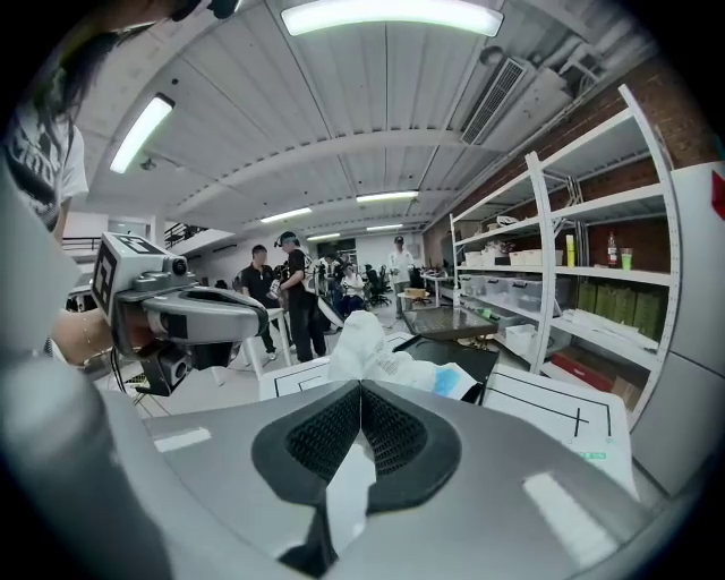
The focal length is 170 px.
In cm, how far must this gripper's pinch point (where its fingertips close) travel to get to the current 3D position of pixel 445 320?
132.0

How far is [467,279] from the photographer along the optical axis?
7.663 ft

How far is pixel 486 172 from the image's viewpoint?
2.137 metres

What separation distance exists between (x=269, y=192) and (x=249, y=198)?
1.600ft

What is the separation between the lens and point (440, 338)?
1028mm

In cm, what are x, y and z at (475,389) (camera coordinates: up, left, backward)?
(-18.3, -21.5, -26.5)

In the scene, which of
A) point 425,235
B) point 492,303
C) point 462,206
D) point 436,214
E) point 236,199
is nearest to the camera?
point 492,303

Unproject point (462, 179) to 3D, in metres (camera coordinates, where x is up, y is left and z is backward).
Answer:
(2.490, -2.198, -3.018)

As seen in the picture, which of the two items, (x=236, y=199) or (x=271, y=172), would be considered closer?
(x=271, y=172)

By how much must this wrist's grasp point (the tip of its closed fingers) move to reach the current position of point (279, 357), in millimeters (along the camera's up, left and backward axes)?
(-848, 1156, -2072)

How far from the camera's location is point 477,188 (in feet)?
8.785

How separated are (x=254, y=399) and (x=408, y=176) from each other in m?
4.217

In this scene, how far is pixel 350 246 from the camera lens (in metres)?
5.184

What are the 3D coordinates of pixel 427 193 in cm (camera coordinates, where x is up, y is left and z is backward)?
(239.8, -156.5, -360.5)

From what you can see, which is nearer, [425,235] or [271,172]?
[271,172]

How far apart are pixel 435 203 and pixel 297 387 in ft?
17.330

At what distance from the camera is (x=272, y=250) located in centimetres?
469.6

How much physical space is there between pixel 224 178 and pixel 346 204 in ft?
8.671

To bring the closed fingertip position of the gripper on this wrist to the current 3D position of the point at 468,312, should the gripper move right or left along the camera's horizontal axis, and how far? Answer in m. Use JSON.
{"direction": "right", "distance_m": 0.968}

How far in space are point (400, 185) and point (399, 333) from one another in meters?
3.691

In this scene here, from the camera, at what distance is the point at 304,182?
280.9 cm

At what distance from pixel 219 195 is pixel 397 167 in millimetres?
3194

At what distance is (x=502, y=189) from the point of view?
1.384 m

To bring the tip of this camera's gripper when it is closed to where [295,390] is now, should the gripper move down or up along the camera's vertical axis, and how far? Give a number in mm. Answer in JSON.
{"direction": "down", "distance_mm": 212}

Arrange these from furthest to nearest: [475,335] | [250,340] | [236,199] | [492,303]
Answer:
1. [236,199]
2. [492,303]
3. [250,340]
4. [475,335]

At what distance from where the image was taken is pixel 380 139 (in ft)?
5.777
